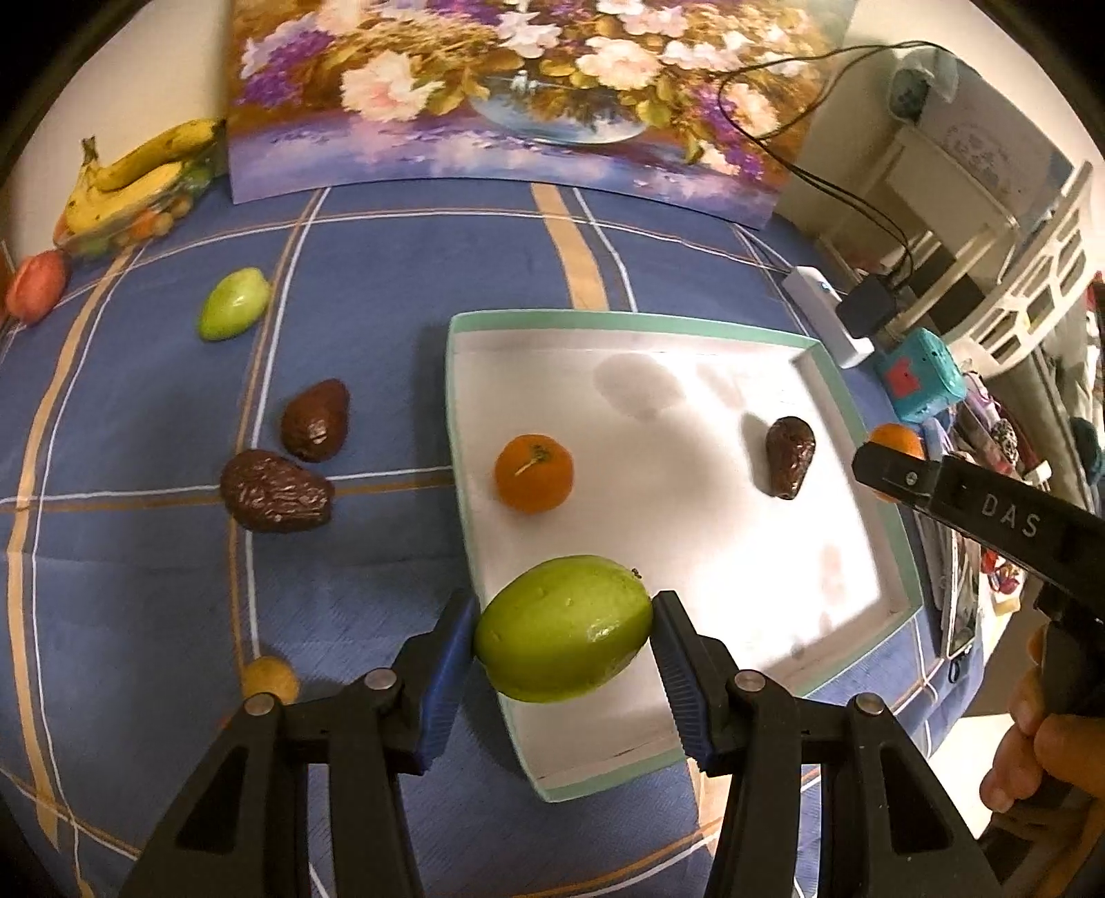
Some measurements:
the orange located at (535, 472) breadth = 3.5 centimetres.
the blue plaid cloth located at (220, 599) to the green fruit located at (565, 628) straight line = 17.0 centimetres.
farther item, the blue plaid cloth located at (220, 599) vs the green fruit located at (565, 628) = The blue plaid cloth.
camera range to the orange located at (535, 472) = 17.9 centimetres.
